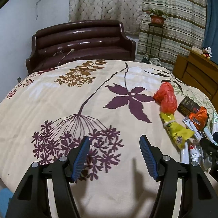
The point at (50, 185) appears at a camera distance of 3.9 in.
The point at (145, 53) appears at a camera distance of 75.7 in.
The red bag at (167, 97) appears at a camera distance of 7.5 in.
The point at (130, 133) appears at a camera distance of 6.7 in.
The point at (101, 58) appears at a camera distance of 60.4 in.
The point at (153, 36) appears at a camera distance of 61.6 in.
